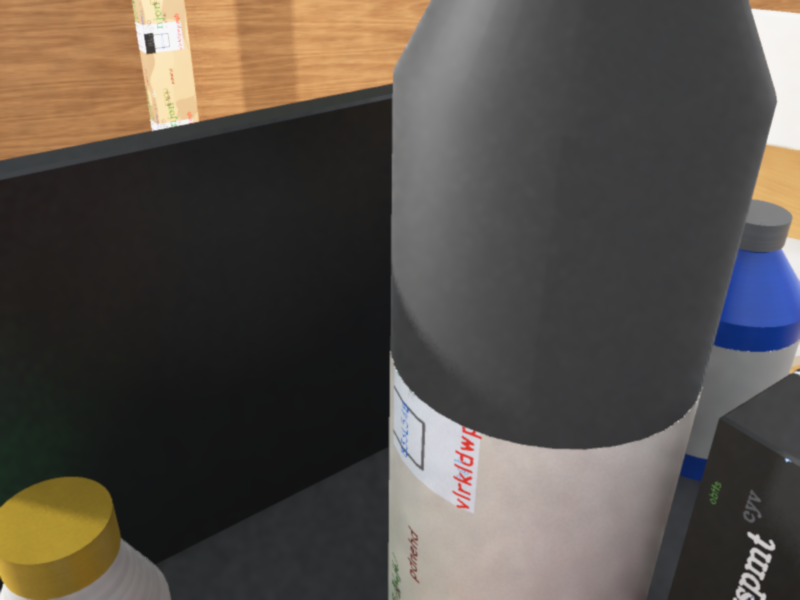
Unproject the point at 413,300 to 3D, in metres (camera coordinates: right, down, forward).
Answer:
(0.003, 0.000, 0.192)

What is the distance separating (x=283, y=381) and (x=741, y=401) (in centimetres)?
21.6

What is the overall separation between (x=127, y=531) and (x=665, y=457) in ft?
0.726

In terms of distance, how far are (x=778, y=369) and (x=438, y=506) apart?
227mm

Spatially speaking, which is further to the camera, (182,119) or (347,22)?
(347,22)

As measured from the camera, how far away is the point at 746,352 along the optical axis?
0.356 meters

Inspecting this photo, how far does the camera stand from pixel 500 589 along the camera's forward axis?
215mm

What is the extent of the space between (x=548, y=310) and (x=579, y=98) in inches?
1.79

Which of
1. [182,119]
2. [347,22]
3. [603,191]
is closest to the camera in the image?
[603,191]

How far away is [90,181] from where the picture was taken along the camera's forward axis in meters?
0.209

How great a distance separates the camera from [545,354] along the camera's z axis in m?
0.174

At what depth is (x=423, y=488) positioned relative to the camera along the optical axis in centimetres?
21.6

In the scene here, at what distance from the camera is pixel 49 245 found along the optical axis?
0.699ft

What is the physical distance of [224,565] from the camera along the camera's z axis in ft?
1.141

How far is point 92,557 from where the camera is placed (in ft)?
0.645

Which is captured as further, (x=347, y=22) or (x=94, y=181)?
(x=347, y=22)

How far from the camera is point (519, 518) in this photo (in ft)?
0.657

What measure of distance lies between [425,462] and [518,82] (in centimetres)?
10.6

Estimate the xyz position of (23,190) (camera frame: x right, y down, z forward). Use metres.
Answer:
(-0.096, -0.028, 0.199)

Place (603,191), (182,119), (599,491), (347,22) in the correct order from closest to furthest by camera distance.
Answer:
1. (603,191)
2. (599,491)
3. (182,119)
4. (347,22)

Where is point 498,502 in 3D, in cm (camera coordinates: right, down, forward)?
(2.5, 5.2, 20.0)

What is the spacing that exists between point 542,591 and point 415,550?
3.9cm
